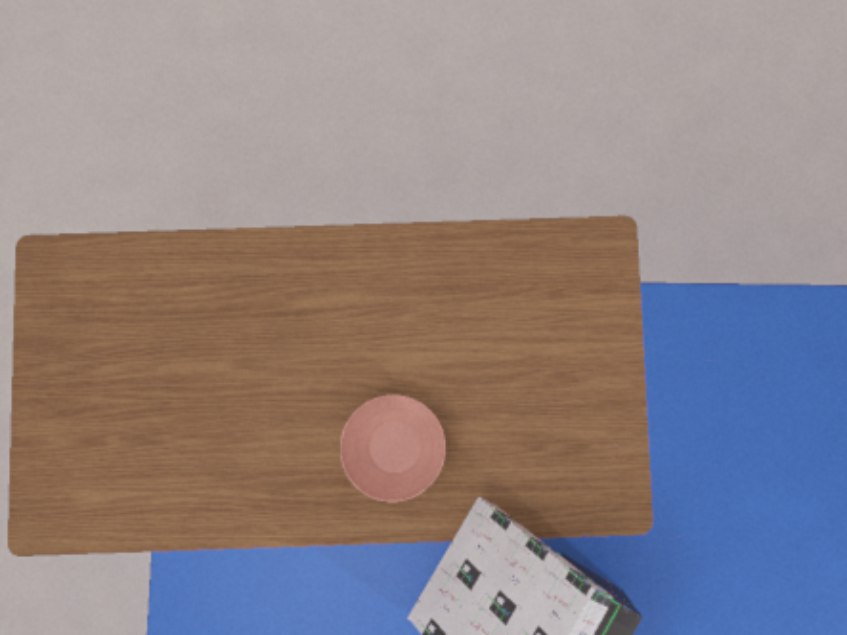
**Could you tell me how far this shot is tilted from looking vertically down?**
7 deg

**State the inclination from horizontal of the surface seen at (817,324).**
0 deg

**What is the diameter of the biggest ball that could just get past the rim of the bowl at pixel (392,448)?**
10 cm

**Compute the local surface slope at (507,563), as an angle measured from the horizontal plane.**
55 deg

